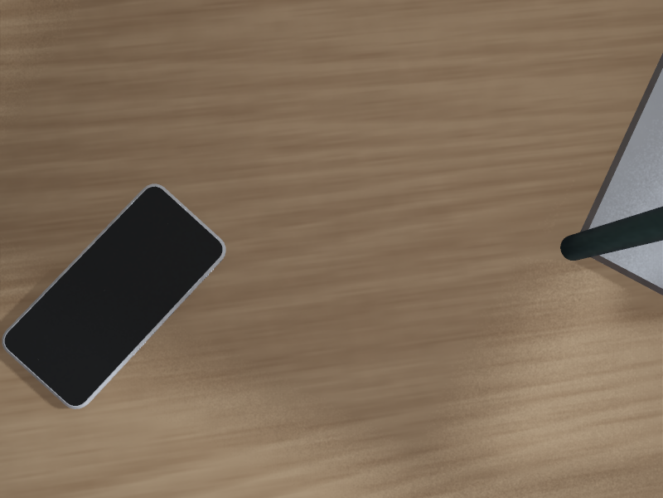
Operator: Does the gap between the lens and the phone at pixel 113,296 exceed 0.2 metres?
Robot: yes
Operator: Estimate how far the phone at pixel 113,296 lies from the point at 446,101 in the physical scene.
Robot: ~0.257 metres
Operator: From this vantage point, how far off is the point at 618,199?
Robot: Somewhere near 0.563 metres.
Operator: How distant is the point at 618,199 from the point at 633,155?
Robot: ~0.033 metres
Operator: I need the actual distance from the point at 229,396 to the point at 658,244, not the on-screen one.
Robot: Somewhere around 0.304 metres.
Operator: Say the depth of the point at 658,244.
Robot: That's 0.563 metres.
Operator: how far away is the point at 229,396 from the camera in this shot
Robot: It's about 0.535 metres away.
Operator: Find the distance between the point at 446,101 and the camera.
Robot: Somewhere near 0.572 metres.
